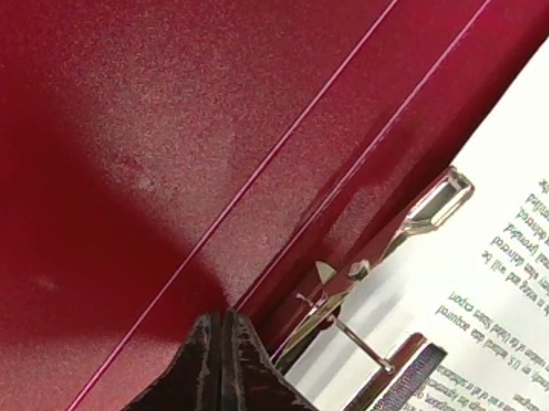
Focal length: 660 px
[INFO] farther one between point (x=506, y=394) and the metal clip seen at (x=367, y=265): point (x=506, y=394)
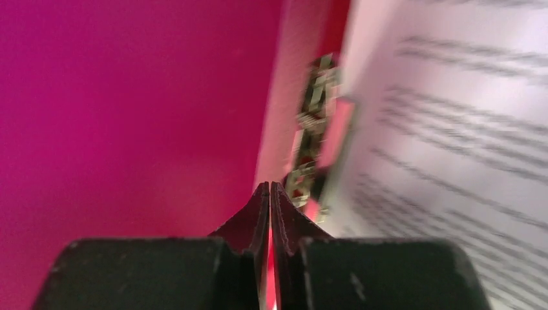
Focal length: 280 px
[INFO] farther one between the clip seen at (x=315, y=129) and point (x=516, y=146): clip seen at (x=315, y=129)
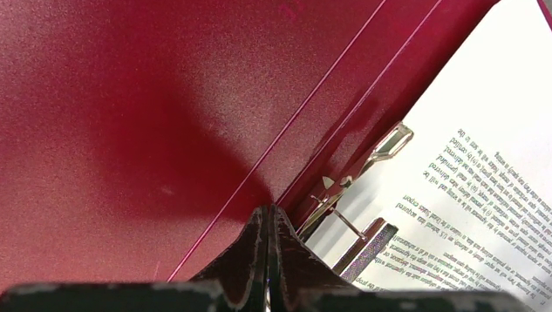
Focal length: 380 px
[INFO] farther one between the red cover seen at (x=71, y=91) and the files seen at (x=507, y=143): files
